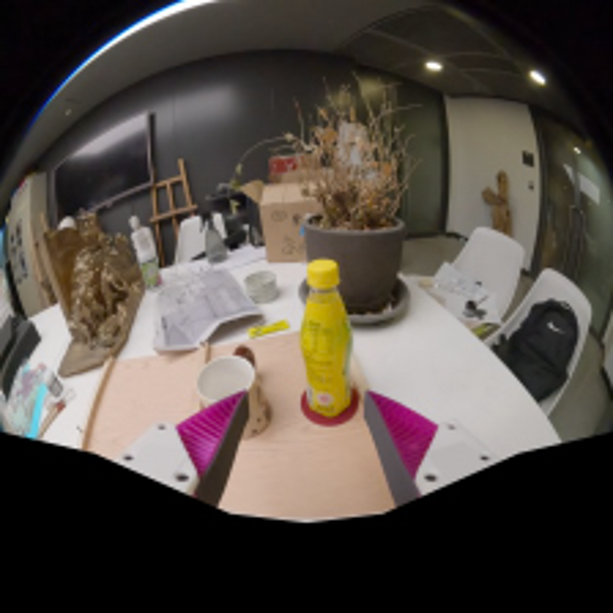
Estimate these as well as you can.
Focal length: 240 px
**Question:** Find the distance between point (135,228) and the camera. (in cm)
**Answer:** 177 centimetres.

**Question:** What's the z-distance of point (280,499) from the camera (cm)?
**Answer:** 22 centimetres.

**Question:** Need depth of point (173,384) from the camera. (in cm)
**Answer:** 39 centimetres.

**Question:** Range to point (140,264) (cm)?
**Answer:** 67 centimetres.

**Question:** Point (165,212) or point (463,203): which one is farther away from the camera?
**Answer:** Point (463,203).

